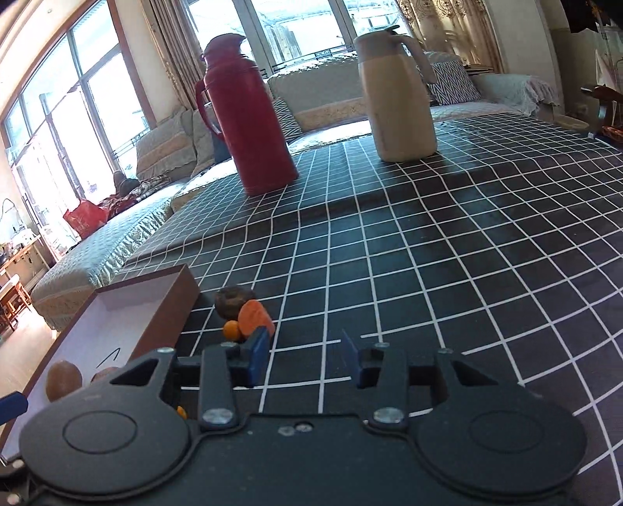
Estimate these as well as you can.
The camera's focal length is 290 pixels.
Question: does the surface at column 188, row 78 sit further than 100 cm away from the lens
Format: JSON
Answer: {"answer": true}

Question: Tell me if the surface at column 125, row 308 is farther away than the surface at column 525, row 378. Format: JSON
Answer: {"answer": true}

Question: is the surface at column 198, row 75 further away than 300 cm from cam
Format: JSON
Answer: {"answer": false}

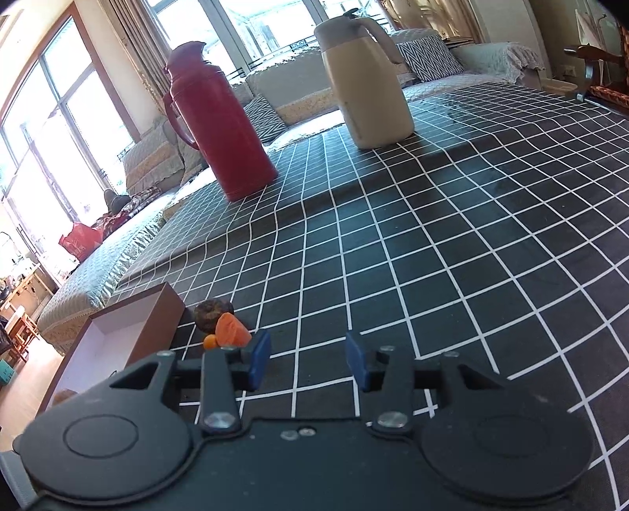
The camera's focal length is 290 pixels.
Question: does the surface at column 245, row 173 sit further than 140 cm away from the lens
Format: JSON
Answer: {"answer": false}

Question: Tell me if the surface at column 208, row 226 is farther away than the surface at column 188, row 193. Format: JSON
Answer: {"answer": false}

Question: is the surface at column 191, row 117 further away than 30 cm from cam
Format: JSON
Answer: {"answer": true}

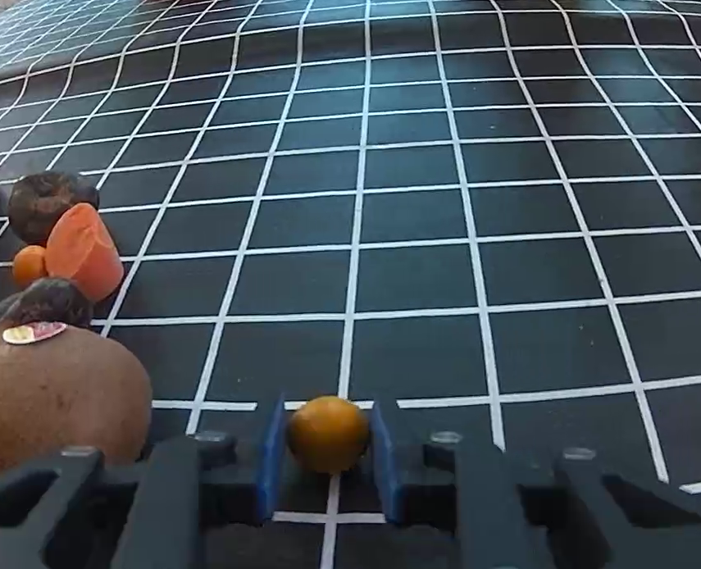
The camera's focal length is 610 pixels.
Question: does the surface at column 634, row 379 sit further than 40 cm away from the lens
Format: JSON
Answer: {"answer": false}

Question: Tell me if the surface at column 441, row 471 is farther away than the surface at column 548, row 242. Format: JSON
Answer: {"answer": false}

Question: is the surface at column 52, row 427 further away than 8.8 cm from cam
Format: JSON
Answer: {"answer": true}

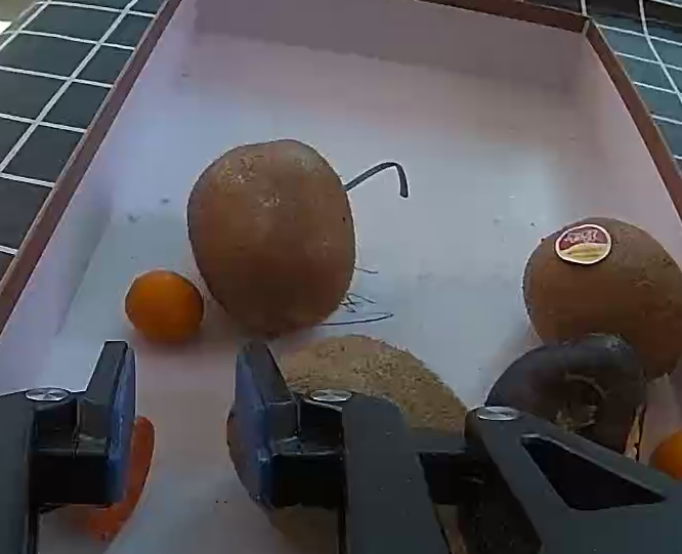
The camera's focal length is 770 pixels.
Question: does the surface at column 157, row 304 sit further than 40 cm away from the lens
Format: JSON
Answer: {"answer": false}

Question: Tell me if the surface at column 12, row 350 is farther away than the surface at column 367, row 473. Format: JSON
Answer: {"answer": true}

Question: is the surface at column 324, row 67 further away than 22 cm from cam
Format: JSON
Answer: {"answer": true}

